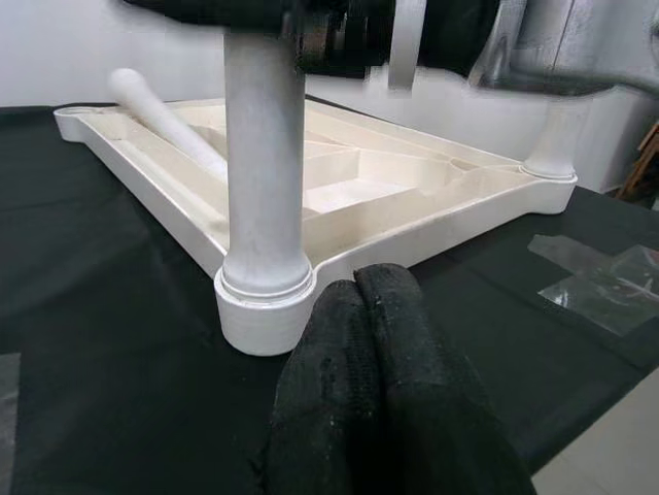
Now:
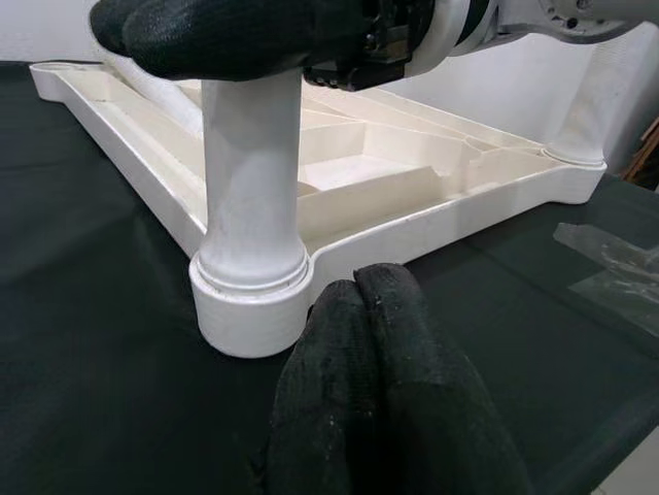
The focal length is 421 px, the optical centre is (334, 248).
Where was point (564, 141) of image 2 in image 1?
[538, 159]
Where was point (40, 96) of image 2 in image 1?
[63, 138]
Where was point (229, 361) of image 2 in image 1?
[246, 359]
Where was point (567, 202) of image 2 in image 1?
[545, 213]
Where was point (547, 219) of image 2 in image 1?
[526, 229]
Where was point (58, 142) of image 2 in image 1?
[82, 178]
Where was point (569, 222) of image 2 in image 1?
[544, 233]
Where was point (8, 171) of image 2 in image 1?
[42, 205]
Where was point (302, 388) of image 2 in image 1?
on the gripper
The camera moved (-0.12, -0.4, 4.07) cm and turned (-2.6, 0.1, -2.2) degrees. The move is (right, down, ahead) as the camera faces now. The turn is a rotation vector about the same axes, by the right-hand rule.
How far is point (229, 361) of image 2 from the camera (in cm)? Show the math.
Match in image 1: (246, 359)
Lens distortion: small
Without the rotation = (246, 359) rotated by (2.6, -0.1, 2.2) degrees = (242, 335)
Parallax in y = 335 - 361 = -26 px
Pixels from centre = 335 - 248 = 87 px
Depth = (focal length * move down - pixels from centre * move ahead) / parallax = (421 * (-0.4) - 87 * 4.07) / (-26) = (-168.4 - 354.09) / (-26) = -522.49 / (-26) = 20.1 cm
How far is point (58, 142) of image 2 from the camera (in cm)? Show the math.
Match in image 1: (82, 178)
Lens distortion: small
Without the rotation = (82, 178) rotated by (2.6, -0.1, 2.2) degrees = (82, 148)
Parallax in x = 82 - 58 = 24 px
Pixels from centre = 82 - 334 = -252 px
Depth = (focal length * move right - pixels from centre * move ahead) / parallax = (421 * (-0.12) - (-252) * 4.07) / 24 = (-50.52 - (-1025.64)) / 24 = 975.12 / 24 = 40.6 cm
